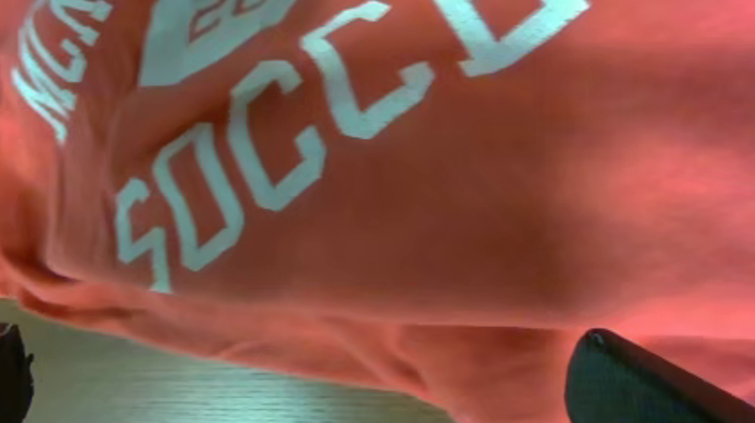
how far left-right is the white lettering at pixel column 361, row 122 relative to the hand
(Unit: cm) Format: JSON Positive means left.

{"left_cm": -1.7}

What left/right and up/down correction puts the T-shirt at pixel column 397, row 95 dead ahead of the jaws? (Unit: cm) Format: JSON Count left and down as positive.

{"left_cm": -2.7, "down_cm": -1.7}

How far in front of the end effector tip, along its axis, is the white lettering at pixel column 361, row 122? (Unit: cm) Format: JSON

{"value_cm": 8.0}

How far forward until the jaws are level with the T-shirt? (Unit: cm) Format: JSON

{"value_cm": 8.0}

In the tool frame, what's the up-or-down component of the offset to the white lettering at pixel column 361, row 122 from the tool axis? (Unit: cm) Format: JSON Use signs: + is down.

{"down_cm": -0.9}

